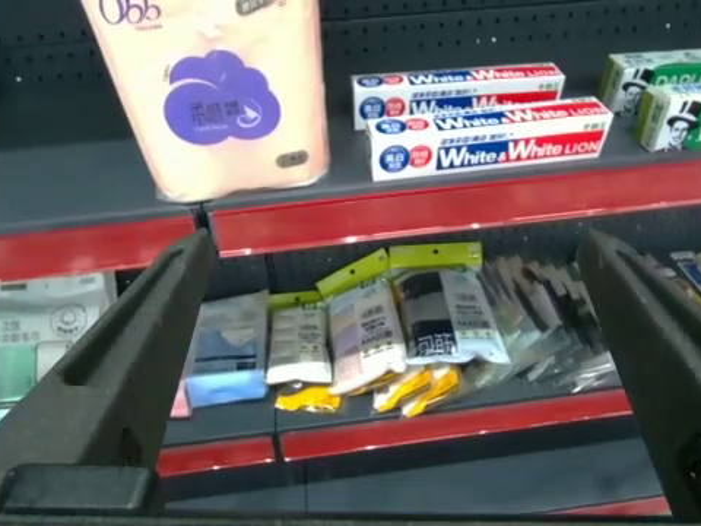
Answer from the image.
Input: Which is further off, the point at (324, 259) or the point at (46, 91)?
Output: point at (324, 259)
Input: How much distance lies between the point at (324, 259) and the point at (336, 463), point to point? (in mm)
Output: 453
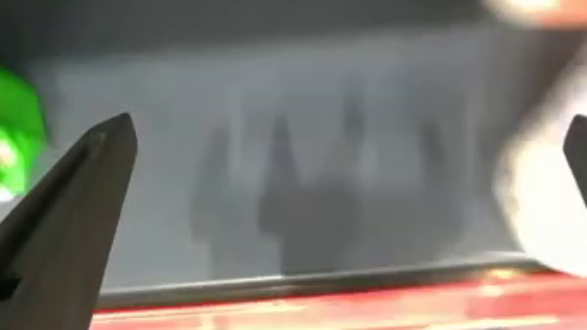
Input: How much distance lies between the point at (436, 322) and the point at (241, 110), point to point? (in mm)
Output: 155
